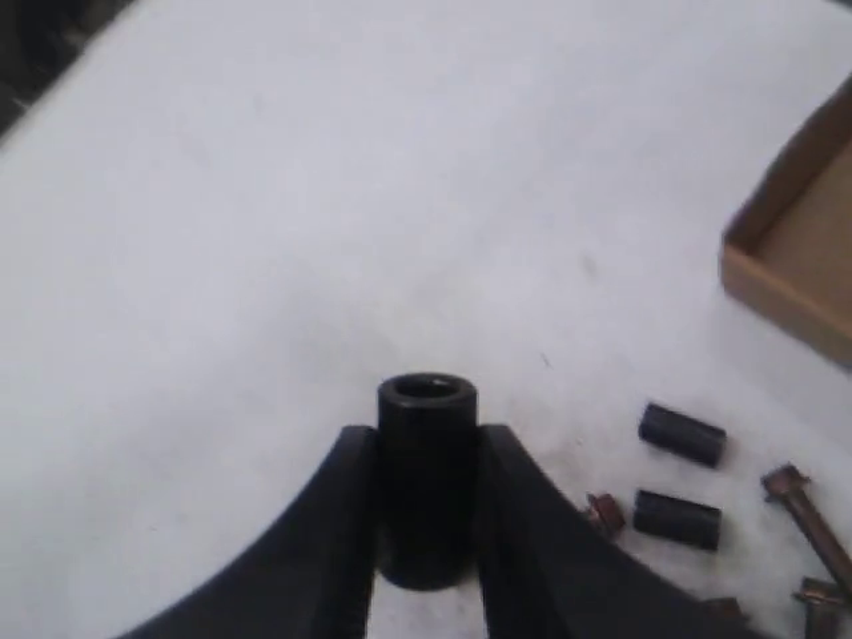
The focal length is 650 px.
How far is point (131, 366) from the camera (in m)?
0.467
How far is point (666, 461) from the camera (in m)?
0.309
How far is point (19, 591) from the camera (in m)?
0.423
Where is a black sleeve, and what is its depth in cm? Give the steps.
Location: (426, 481)
Opposite edges: (428, 373), (428, 590)
Span in pixels = 590 - 373 = 217 px
True span ≈ 3.7 cm
Depth = focal length * true span / span in pixels = 650 * 3.7 / 217 = 11.1 cm
